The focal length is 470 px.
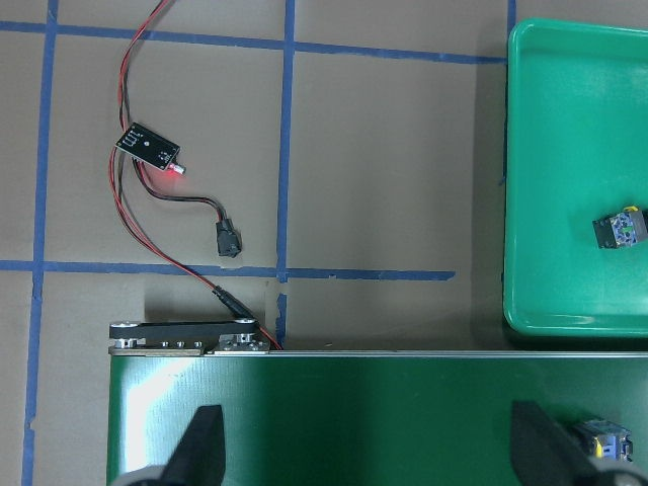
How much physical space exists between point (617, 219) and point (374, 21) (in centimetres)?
33.4

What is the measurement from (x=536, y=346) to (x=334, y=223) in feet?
0.849

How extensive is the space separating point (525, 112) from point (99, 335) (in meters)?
0.508

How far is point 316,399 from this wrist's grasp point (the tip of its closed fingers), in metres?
0.266

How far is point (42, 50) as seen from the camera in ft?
1.546

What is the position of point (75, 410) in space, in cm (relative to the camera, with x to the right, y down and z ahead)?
(-24.8, 16.4, 46.2)

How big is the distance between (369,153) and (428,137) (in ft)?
0.225

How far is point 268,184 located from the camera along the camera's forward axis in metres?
0.490

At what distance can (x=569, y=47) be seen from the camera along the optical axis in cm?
52.2

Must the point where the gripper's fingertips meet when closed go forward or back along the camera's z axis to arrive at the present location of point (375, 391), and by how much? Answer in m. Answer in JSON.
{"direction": "forward", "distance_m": 0.257}

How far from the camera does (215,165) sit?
48.5 cm

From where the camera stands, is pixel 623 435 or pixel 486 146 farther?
pixel 486 146

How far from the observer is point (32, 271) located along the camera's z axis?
0.463 meters

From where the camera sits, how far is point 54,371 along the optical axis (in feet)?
1.514

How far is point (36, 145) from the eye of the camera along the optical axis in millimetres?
467

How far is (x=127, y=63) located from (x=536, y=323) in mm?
500

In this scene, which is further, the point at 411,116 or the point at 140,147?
the point at 411,116

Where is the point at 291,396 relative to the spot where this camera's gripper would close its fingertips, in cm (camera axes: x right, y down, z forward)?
(-4.4, 7.5, 25.2)

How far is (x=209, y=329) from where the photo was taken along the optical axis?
1.405ft

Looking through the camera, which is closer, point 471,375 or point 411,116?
point 471,375

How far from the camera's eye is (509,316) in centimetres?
48.5

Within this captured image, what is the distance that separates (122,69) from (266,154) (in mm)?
169

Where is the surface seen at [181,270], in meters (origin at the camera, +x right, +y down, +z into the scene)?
(-0.147, 0.026, 0.477)

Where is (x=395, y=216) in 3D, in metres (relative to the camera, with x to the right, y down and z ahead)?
(0.073, -0.031, 0.502)

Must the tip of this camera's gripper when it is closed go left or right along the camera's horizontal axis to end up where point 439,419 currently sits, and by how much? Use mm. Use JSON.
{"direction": "right", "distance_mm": 89}
